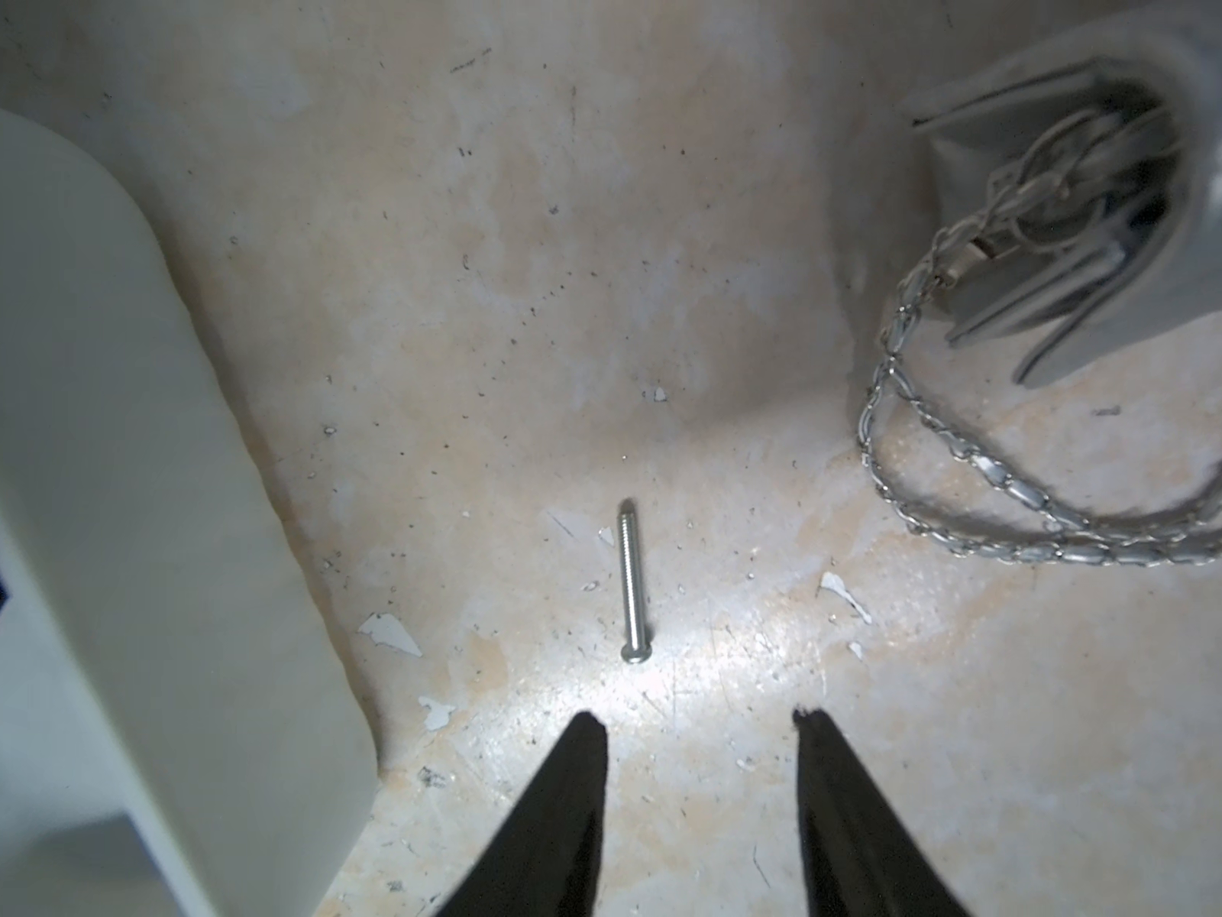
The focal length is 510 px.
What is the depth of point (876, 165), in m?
0.137
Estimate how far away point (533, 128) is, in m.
0.139
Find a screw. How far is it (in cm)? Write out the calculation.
Pixel: (640, 647)
Endpoints: (630, 500), (636, 662)
Apparent size = √((636 - 630)² + (662 - 500)²) = 162 px
Actual size ≈ 4.7 cm
Distance = focal length × actual size / apparent size = 510 × 4.7 / 162 = 14.8 cm
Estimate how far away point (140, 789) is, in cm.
9.9
